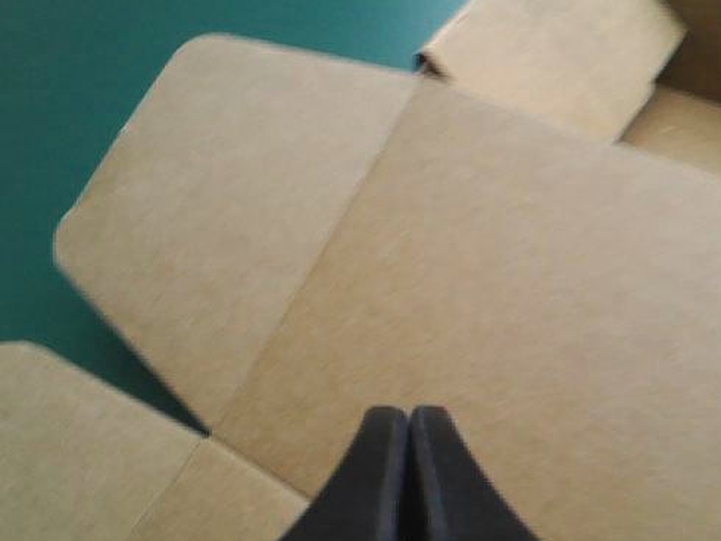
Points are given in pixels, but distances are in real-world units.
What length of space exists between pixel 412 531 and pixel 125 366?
27.0 cm

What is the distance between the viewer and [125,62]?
0.49 m

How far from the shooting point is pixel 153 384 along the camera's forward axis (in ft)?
1.11

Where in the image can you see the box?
(518, 243)

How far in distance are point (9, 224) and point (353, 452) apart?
1.172 feet

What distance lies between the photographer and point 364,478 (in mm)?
93

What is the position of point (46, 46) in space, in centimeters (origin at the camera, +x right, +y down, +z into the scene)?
(-20.8, -14.9, 49.8)

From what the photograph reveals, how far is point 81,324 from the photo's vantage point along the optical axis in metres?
0.36

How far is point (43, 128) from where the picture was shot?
44.8 cm

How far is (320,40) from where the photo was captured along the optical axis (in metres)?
0.50

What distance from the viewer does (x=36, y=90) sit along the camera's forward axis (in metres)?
0.47

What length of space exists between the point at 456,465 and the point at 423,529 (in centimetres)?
1.2

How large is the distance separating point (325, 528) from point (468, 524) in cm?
1.6

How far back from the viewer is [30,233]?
0.40 metres

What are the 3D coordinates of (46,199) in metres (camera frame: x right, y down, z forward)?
(-0.172, -0.039, 0.412)
